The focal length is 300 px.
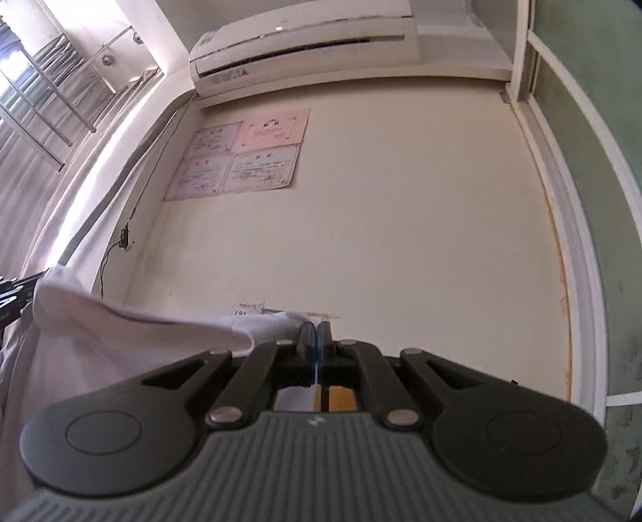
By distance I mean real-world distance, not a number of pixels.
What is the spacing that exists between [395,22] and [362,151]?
44.2 centimetres

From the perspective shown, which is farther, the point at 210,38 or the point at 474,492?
the point at 210,38

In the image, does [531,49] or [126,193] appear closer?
[531,49]

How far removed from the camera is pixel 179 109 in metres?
0.971

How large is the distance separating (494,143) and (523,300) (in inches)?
16.87

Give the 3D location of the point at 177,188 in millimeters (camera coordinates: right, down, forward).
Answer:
(-498, -259, 922)

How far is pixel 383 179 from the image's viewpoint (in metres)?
0.697

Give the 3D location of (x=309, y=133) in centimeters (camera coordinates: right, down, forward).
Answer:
(-4.1, -39.2, 84.5)

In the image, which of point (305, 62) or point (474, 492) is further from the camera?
point (305, 62)

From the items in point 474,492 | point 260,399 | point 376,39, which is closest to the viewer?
point 474,492

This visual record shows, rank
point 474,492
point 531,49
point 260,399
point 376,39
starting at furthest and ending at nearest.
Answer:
point 376,39
point 531,49
point 260,399
point 474,492

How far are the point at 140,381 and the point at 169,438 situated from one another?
2.5 centimetres

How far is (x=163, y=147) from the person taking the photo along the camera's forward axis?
918 millimetres

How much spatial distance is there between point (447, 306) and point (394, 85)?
2.455ft

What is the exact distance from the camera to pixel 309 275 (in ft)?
2.143

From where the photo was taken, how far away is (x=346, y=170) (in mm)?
739

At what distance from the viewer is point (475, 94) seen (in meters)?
0.756

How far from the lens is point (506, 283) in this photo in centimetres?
52.0

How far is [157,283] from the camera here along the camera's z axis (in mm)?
776

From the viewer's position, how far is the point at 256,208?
2.526ft

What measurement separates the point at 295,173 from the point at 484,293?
55.5cm

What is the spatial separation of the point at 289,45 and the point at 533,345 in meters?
1.062

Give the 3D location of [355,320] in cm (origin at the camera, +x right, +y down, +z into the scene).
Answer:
(6.5, 11.1, 58.5)
